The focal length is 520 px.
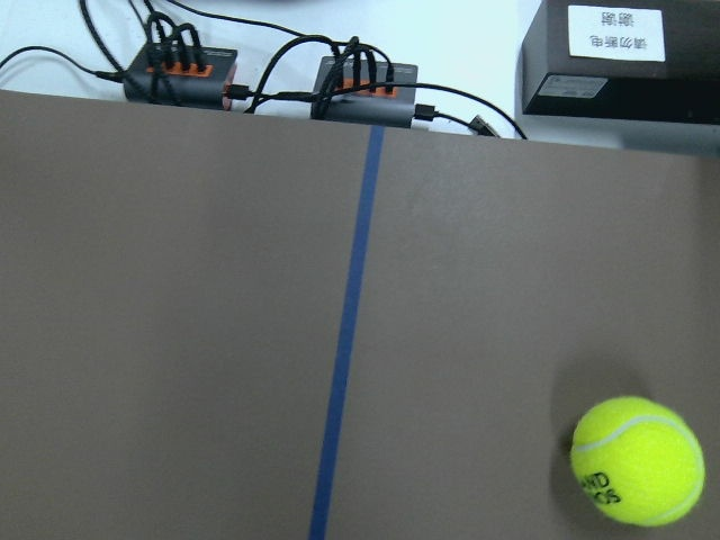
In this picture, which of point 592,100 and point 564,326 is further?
point 592,100

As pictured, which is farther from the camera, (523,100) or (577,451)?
(523,100)

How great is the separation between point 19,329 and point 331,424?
0.204 metres

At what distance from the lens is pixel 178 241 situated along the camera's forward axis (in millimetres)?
342

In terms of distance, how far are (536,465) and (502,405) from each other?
1.55 inches

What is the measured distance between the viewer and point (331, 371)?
1.063ft

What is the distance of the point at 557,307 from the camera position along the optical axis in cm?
33.9

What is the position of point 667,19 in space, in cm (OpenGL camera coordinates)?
(26.4, 21.3, -44.3)

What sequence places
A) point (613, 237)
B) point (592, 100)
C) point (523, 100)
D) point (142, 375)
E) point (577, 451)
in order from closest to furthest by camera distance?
point (577, 451) → point (142, 375) → point (613, 237) → point (592, 100) → point (523, 100)

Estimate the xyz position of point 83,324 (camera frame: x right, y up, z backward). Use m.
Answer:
(-0.174, -0.036, -0.326)

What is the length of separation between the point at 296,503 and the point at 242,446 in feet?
0.151

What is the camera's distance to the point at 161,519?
0.982 feet

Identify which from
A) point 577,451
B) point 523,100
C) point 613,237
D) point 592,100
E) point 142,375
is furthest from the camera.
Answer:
point 523,100

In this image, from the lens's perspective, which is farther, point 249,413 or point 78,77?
point 78,77

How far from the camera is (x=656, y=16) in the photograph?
1.454ft

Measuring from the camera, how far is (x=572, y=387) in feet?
1.071

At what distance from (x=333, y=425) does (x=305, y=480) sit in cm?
3.5

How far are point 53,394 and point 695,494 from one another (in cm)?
36.9

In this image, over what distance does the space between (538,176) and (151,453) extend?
0.309 m

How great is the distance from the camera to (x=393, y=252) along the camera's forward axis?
345 mm

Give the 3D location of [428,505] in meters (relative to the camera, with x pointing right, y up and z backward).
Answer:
(0.040, -0.140, -0.306)

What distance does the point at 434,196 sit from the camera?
35.6cm

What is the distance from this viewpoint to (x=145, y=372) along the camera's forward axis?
32.0cm
